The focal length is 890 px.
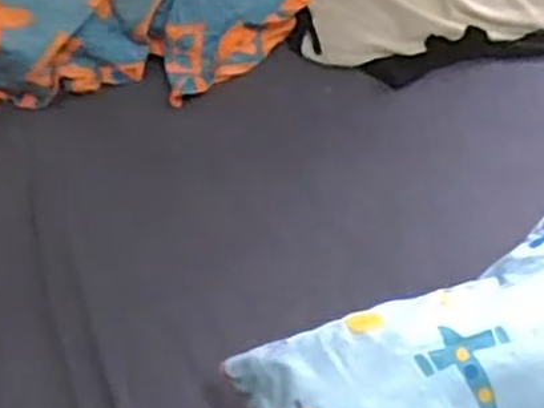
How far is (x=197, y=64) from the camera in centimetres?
129.4

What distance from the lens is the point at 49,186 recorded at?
1.154 metres

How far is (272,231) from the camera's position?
3.535 ft

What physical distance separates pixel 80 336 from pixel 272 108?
0.441 metres

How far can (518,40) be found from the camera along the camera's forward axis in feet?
4.174

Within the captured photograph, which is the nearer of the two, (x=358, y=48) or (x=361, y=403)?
(x=361, y=403)

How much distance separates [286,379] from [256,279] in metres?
0.214

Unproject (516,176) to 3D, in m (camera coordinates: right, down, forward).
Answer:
(0.305, -0.034, 1.105)

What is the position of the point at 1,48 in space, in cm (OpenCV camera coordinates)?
(-37.6, -21.6, 126.0)

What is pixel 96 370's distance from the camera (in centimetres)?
94.6

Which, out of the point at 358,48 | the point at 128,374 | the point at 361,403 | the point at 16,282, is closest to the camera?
the point at 361,403

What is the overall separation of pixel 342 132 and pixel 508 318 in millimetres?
431

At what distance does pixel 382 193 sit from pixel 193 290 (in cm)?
27.0

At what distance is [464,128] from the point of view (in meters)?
1.174

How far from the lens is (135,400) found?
0.921 meters

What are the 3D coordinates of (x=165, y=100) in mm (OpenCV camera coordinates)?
(-151, -147, 1279)

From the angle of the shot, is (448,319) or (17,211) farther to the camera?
(17,211)

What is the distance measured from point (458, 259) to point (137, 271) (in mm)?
374

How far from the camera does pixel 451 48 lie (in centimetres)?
127.1

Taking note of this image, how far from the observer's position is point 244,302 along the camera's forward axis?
3.301ft

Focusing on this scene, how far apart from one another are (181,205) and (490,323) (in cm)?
44.1

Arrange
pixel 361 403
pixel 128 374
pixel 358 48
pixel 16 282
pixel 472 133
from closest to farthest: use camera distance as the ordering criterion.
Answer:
pixel 361 403 < pixel 128 374 < pixel 16 282 < pixel 472 133 < pixel 358 48

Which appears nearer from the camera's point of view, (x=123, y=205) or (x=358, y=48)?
(x=123, y=205)
